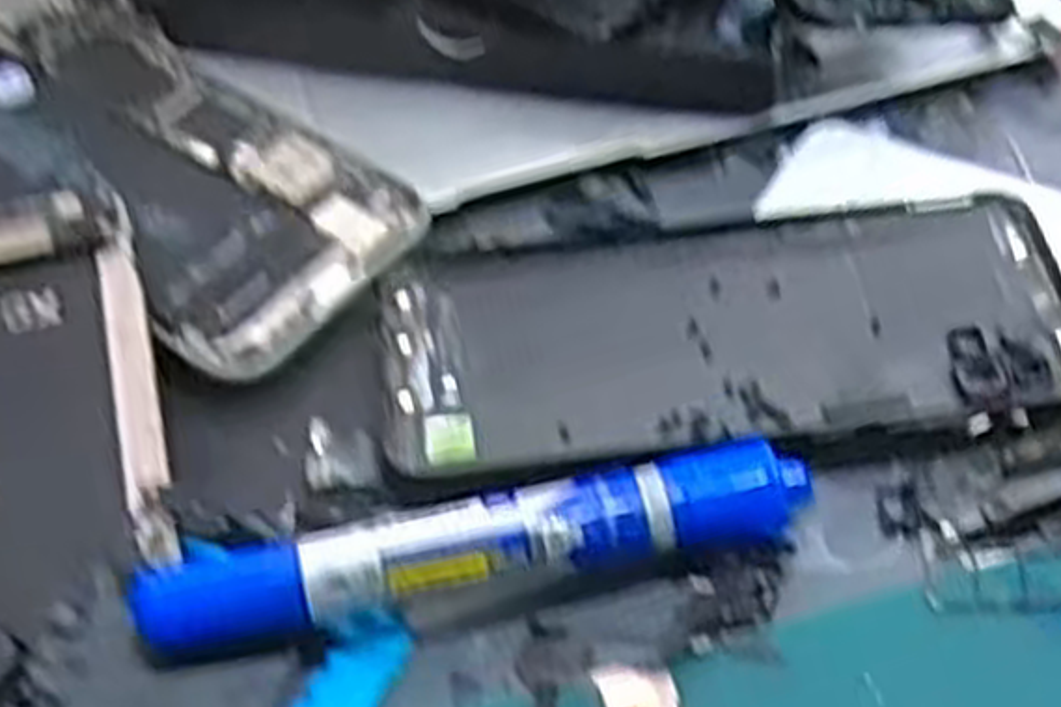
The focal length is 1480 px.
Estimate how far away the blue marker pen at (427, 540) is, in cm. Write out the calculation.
Edges: (134, 621), (811, 479)
Actual size parallel to the image plane ≈ 14.2 cm
Size in pixels = √((811 − 134)² + (621 − 479)²) = 692 px
Depth = focal length × actual size / size in pixels = 1480 × 14.2 / 692 = 30.4 cm
